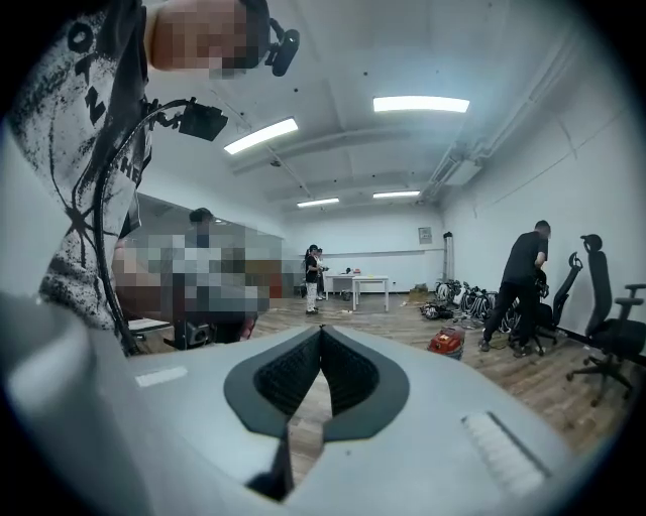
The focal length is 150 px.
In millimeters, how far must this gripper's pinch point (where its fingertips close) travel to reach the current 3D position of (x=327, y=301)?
4376

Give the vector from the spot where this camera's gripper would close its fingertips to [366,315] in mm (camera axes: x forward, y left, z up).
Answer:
(2832, -916, -1256)

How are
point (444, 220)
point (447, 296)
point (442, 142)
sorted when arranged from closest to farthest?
1. point (442, 142)
2. point (447, 296)
3. point (444, 220)

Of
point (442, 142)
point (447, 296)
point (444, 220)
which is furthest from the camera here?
point (444, 220)

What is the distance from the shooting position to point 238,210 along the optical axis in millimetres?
3651

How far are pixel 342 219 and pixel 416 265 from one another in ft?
9.496

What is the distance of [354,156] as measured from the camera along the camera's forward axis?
10.163 ft

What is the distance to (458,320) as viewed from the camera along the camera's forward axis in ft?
6.556

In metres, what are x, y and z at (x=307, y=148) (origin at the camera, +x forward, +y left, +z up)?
(2.790, 0.315, 2.145)

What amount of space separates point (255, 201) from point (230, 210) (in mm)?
1049

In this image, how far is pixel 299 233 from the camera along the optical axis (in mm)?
5562

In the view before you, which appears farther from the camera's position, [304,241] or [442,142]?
[304,241]

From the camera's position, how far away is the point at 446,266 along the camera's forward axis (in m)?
3.972

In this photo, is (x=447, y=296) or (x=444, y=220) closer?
(x=447, y=296)

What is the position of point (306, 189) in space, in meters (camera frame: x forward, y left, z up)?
(4.251, 0.474, 1.824)

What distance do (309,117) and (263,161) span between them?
4.777 ft

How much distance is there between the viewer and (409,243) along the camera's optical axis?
4.549 metres

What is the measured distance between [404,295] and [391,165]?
3781mm

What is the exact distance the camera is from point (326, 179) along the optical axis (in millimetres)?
4028

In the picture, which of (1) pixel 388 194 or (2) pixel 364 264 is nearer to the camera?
(1) pixel 388 194

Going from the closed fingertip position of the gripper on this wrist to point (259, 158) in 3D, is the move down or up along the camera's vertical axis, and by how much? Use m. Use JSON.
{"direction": "up", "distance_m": 2.225}

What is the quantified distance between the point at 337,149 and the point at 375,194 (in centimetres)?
156.6

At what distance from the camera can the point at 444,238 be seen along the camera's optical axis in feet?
13.437

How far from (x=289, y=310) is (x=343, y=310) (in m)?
1.277

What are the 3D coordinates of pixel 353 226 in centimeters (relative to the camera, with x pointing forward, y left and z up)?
(505.1, -105.1, 88.6)

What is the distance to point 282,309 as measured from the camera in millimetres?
3489

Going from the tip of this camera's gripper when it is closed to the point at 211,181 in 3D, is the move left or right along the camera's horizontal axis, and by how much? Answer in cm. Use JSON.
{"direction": "left", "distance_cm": 251.8}
